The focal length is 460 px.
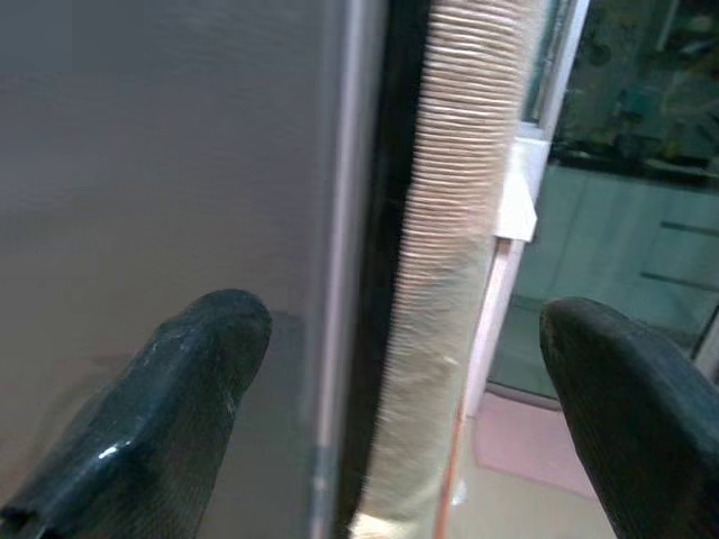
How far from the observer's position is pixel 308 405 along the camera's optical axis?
14.3 cm

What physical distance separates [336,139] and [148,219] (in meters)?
0.060

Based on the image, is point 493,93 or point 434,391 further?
point 434,391

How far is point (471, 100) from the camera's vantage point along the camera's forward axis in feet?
0.344

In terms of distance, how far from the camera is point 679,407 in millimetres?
60

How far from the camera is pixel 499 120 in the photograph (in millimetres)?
113

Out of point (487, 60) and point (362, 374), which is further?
point (362, 374)

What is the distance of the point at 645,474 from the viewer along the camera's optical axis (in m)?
0.065

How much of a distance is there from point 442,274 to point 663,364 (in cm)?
6.4

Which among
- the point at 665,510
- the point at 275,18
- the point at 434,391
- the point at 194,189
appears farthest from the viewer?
the point at 434,391

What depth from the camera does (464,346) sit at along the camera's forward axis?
0.489 ft

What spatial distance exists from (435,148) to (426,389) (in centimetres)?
7.4

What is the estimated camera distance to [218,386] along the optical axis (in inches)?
2.96

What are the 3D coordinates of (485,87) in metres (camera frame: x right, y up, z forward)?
(0.029, 0.044, 0.105)

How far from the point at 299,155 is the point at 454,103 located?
3.8 centimetres

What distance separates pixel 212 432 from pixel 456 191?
0.258 ft

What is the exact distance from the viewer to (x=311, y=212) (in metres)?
0.116

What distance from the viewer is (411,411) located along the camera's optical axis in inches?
5.71

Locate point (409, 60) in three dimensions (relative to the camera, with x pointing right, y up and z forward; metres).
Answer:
(0.011, 0.048, 0.101)

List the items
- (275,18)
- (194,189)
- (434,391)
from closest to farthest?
(275,18)
(194,189)
(434,391)

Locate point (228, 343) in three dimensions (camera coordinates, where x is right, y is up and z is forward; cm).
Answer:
(-2.4, -1.2, 8.1)

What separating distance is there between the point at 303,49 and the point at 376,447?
0.391 feet

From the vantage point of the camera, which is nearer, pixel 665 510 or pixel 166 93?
pixel 665 510
